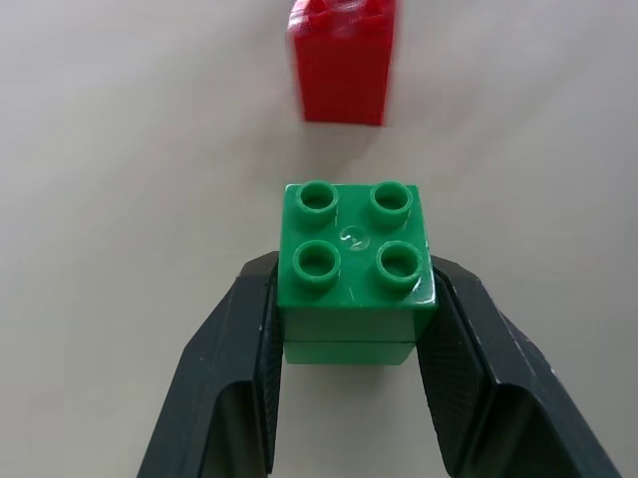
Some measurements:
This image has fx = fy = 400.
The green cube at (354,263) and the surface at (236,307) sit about 2.5 cm from each other.
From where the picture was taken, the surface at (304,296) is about 7.5 cm away.
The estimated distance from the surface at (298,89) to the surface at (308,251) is 9.0 cm.
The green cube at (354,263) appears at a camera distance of 7.9 cm.
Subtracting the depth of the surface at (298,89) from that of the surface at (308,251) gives -6.8 cm.
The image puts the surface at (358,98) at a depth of 14.1 cm.
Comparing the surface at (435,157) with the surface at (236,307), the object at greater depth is the surface at (435,157).
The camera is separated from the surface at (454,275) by 7.9 cm.
